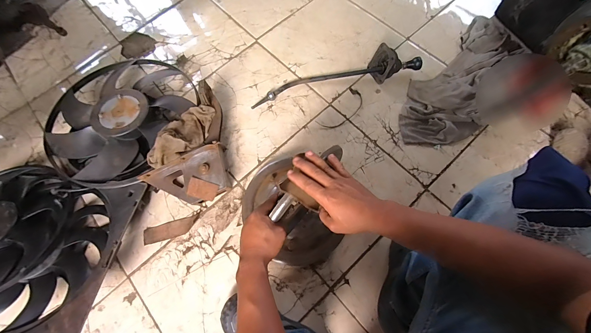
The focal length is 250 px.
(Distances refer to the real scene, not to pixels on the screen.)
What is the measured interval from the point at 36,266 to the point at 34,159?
1.324ft

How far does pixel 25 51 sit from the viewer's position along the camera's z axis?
948mm

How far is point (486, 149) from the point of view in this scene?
74.9 centimetres

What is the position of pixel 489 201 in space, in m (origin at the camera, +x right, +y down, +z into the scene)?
(0.277, 0.050, 0.354)

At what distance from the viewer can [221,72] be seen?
90.4cm

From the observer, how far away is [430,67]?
863 millimetres

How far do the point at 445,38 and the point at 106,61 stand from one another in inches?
49.33

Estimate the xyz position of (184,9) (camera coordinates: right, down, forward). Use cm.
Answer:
(-44.2, -62.3, 99.0)

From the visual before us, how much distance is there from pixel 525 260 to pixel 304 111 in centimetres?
68.0

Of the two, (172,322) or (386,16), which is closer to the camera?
(172,322)

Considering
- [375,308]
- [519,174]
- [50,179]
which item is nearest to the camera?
[519,174]

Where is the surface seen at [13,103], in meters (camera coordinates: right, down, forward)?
(-1.010, -0.227, 0.891)

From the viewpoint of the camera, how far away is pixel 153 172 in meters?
0.699

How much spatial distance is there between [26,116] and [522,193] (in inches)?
53.59

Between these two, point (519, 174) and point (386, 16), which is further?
point (386, 16)

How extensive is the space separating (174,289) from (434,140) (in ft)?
2.865

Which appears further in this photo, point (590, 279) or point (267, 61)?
point (267, 61)

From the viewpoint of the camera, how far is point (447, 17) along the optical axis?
902 millimetres

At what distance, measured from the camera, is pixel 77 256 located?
2.234 ft

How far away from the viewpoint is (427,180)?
738 mm

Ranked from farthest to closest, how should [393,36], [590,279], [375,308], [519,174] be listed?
[393,36]
[375,308]
[519,174]
[590,279]

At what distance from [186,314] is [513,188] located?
2.493 feet

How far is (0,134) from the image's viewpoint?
0.834 meters
